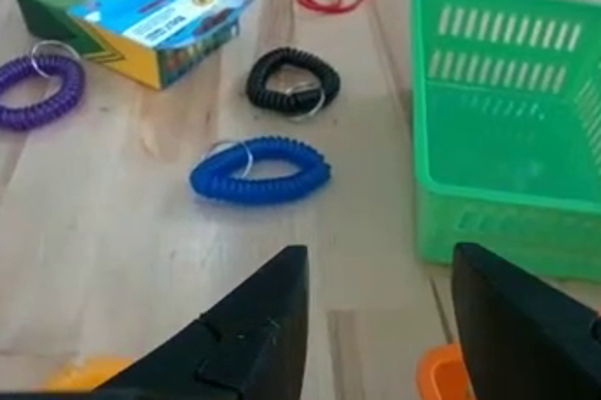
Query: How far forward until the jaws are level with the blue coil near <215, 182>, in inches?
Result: The axial distance from the jaws to the blue coil near <215, 182> is 5.2 in.
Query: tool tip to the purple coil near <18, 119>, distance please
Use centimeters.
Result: The distance from the fingertips to the purple coil near <18, 119> is 22.7 cm.
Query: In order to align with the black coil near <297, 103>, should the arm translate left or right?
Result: From the hand's current position, the black coil near <297, 103> is to the left.
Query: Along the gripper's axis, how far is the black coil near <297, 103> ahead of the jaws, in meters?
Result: Counting only the direction the gripper points, the black coil near <297, 103> is ahead of the jaw tips by 0.188 m.
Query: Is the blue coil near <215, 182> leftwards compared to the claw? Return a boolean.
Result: true
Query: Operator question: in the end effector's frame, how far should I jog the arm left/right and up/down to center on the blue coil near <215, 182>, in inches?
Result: To line the gripper up with the blue coil near <215, 182> in its own frame, it should move 2.5 in to the left and 1.2 in down.
